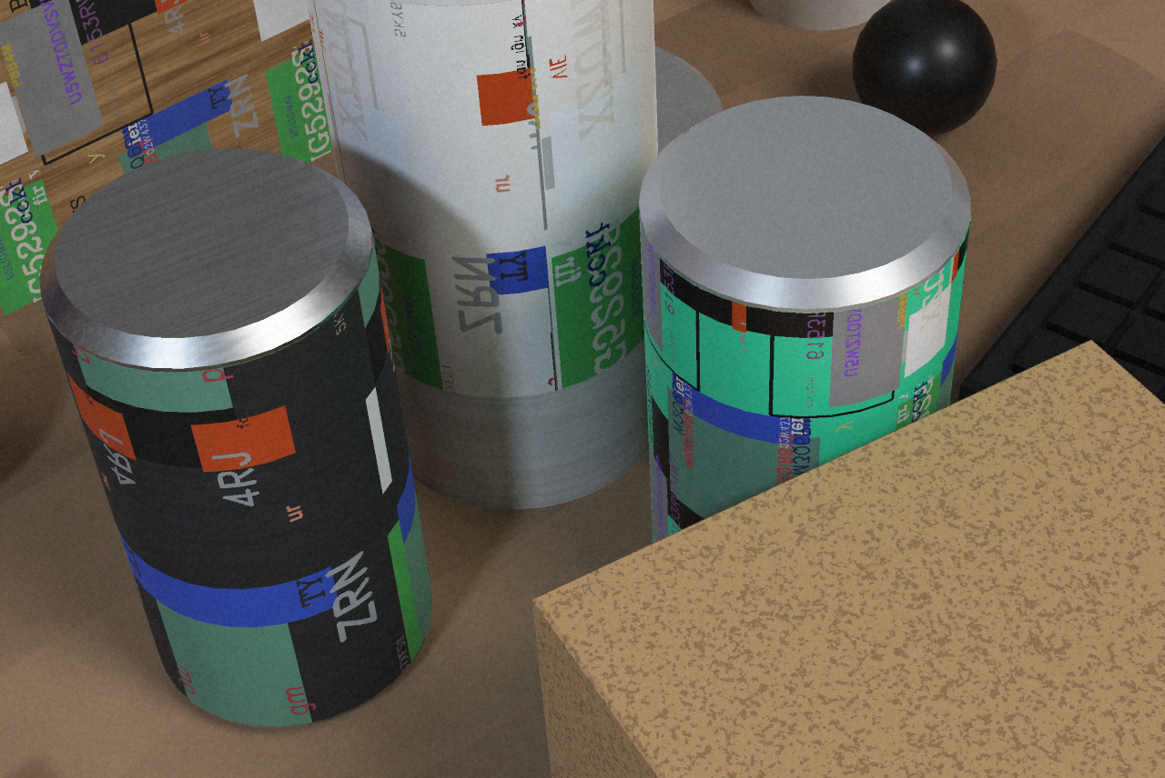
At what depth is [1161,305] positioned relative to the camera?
1.668 ft

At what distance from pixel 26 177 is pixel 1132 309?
1.948 feet

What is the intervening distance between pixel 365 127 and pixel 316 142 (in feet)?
2.08

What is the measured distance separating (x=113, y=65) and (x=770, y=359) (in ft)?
2.07

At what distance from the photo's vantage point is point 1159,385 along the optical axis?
487mm

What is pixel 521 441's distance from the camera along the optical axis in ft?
1.56

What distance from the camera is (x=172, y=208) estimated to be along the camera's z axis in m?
0.39

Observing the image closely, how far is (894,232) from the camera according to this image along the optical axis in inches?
14.70

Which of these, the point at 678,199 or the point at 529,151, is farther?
the point at 529,151

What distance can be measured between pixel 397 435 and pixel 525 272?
50mm

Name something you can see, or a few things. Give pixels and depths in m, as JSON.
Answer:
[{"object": "can", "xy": [793, 294], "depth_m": 0.366}]

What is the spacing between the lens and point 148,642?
467 mm

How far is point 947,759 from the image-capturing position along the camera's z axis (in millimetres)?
328

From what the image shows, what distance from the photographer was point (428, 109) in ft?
1.33

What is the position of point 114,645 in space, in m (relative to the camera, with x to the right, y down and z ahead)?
(-0.113, 0.062, 0.467)

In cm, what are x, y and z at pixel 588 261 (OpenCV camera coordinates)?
(0.1, -2.9, 44.2)

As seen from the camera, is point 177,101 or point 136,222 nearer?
point 136,222

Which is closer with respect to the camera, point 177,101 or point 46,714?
point 46,714
